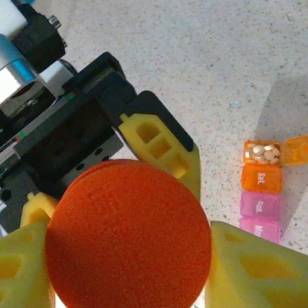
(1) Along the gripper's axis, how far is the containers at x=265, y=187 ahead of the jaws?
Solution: 7.3 inches
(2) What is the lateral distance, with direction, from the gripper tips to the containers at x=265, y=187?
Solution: 5.8 inches right
